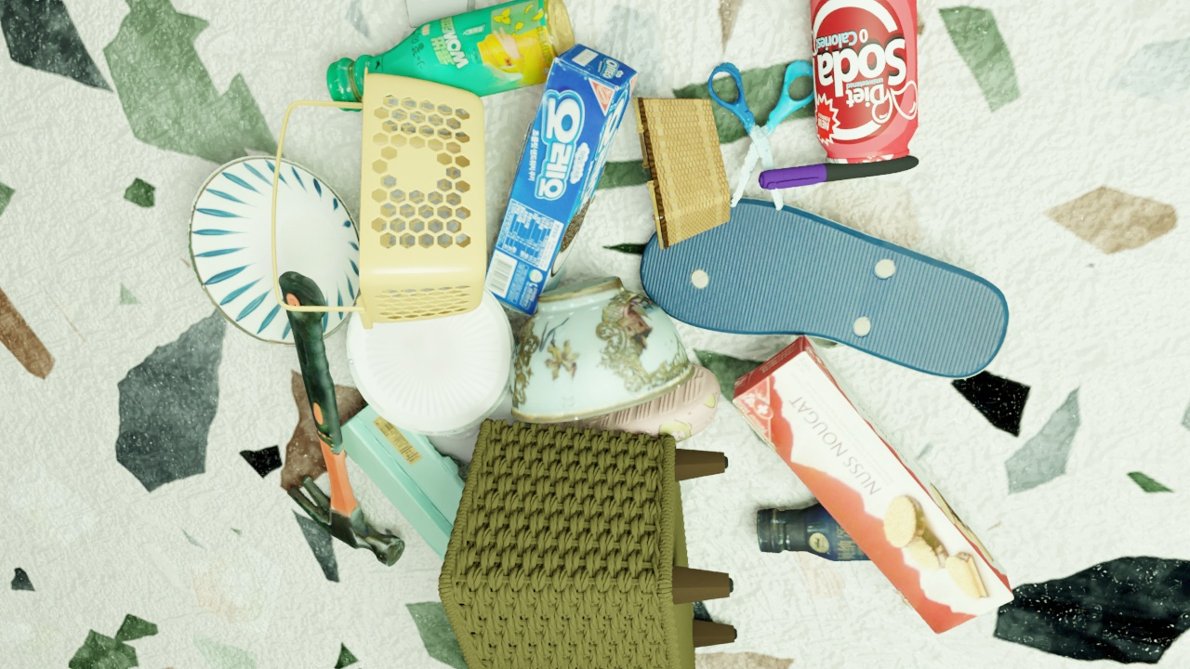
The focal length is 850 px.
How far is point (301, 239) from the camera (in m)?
0.764
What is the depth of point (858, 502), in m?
0.674
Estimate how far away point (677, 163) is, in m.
0.652
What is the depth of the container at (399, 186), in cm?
68.8
